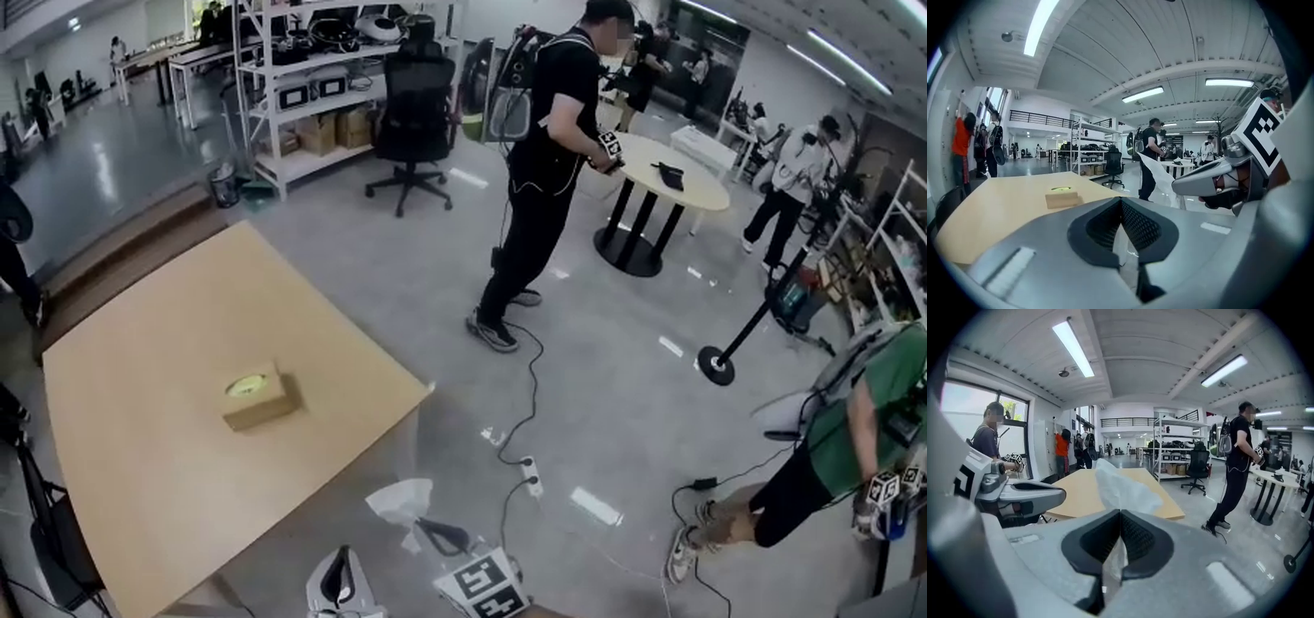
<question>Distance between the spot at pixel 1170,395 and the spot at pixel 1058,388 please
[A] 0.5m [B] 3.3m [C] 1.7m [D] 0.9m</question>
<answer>[B]</answer>
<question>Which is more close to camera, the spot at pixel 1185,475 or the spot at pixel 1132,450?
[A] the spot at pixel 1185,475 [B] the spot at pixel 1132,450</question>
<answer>[A]</answer>
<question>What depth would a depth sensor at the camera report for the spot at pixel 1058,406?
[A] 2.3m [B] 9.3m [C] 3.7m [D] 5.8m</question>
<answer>[A]</answer>
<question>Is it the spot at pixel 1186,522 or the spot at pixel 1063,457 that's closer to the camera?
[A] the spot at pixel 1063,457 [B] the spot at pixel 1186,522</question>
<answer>[B]</answer>
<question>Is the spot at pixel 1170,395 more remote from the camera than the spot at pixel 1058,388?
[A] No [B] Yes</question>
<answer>[B]</answer>
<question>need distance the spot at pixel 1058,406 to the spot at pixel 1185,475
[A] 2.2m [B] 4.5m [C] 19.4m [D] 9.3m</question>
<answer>[B]</answer>
